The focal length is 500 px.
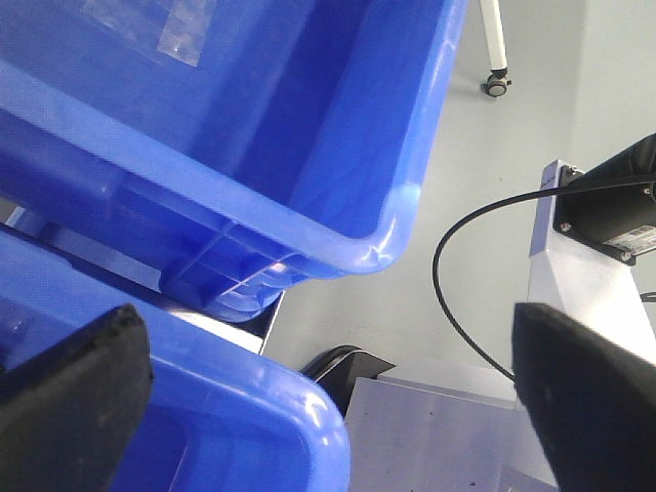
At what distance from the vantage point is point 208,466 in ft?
0.876

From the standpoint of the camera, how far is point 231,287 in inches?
10.72

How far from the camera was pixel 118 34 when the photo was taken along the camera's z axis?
1.185 ft

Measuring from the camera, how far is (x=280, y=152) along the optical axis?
394 millimetres

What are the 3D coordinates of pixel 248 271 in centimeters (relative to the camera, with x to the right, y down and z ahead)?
(-3.9, 2.2, 24.5)

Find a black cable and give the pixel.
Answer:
(447, 309)

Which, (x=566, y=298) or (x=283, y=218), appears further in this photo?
(x=566, y=298)

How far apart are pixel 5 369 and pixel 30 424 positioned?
0.773 ft

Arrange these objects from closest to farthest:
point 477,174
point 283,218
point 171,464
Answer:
point 283,218 < point 171,464 < point 477,174

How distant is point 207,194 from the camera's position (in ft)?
0.592

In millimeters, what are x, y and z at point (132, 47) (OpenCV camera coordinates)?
(-140, -127, 364)

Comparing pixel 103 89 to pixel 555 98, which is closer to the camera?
pixel 103 89

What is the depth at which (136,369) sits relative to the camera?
0.302 feet

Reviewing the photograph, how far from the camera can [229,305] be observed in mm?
311

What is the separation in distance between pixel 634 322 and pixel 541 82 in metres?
1.606

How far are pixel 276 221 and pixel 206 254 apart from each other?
6.8 cm

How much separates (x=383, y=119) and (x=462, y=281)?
4.085 feet

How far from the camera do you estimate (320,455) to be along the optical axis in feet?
0.558
